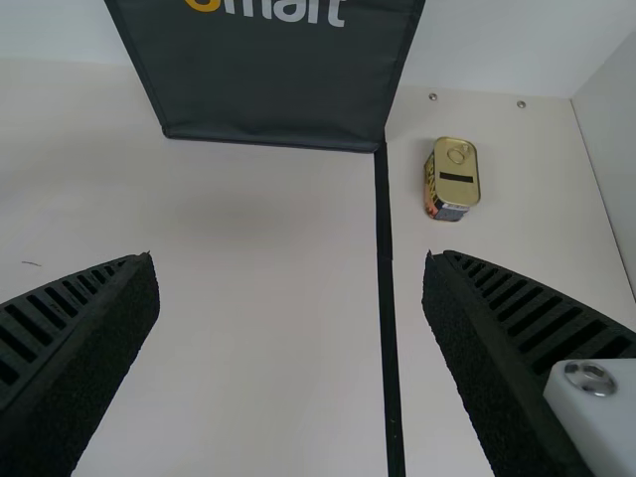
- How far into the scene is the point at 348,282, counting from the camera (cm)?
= 45.8
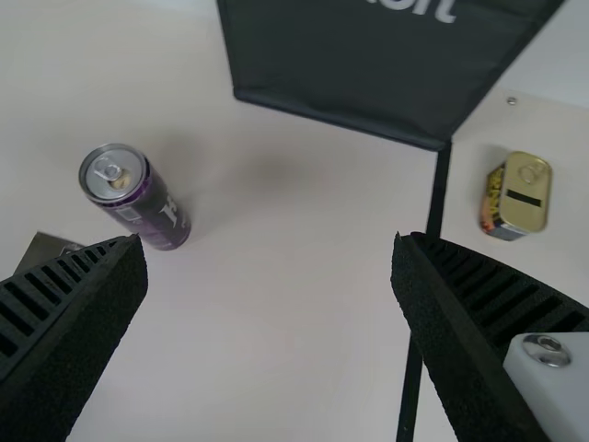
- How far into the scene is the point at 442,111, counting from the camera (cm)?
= 42.2
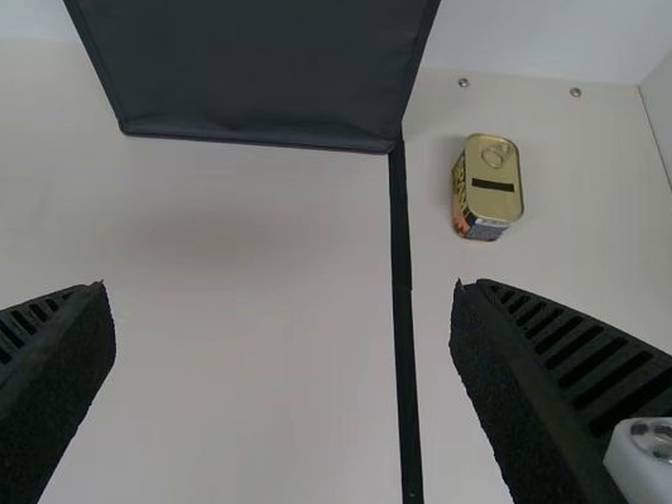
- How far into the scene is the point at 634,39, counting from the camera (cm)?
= 58.2
